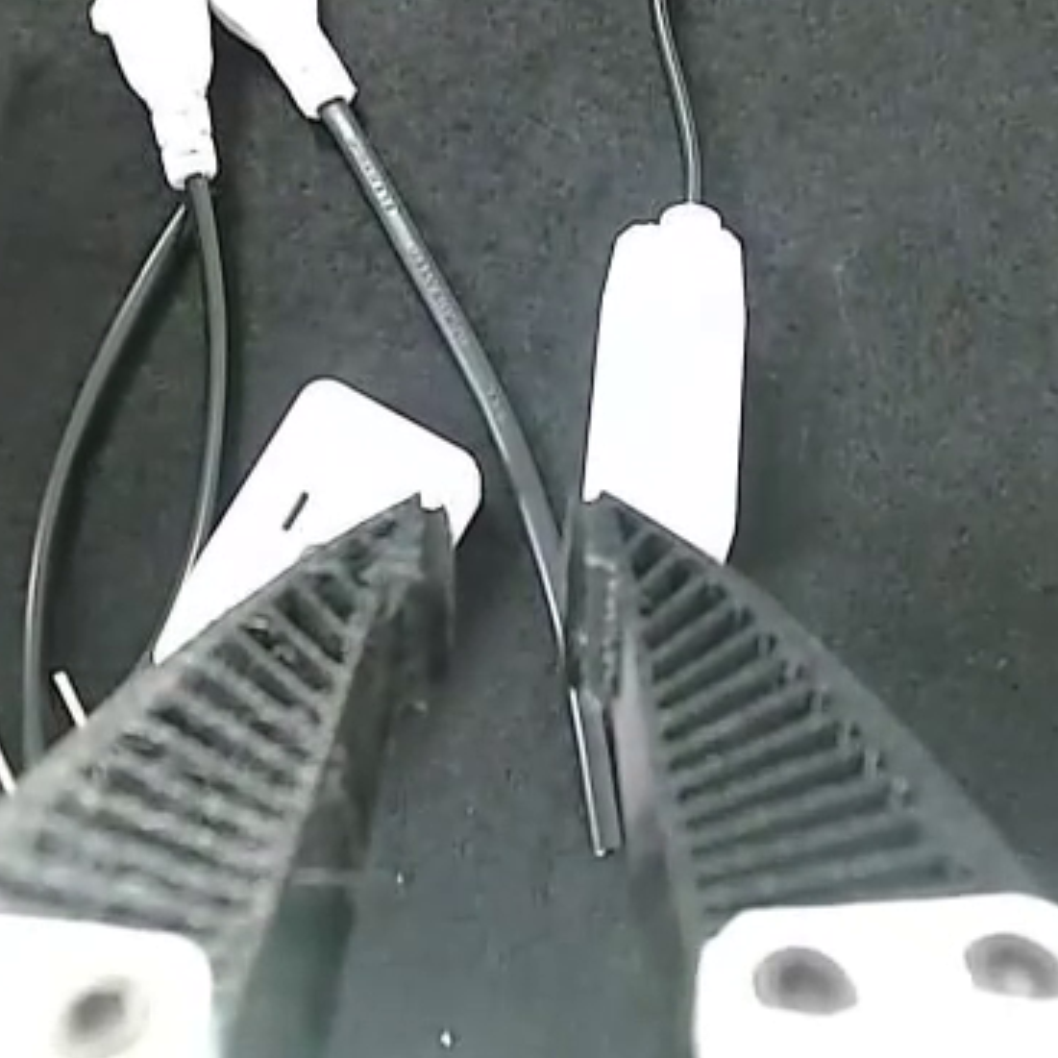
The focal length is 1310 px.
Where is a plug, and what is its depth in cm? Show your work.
Location: (148, 12)
Endpoints: (110, 42), (207, 32)
Size in pixels = √((207 − 110)² + (42 − 32)²) = 98 px
True size ≈ 1.7 cm
Distance from the camera = focal length × true size / size in pixels = 1310 × 1.7 / 98 = 22.7 cm
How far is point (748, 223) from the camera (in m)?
0.217
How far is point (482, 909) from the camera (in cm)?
18.6
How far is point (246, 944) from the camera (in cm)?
7.9
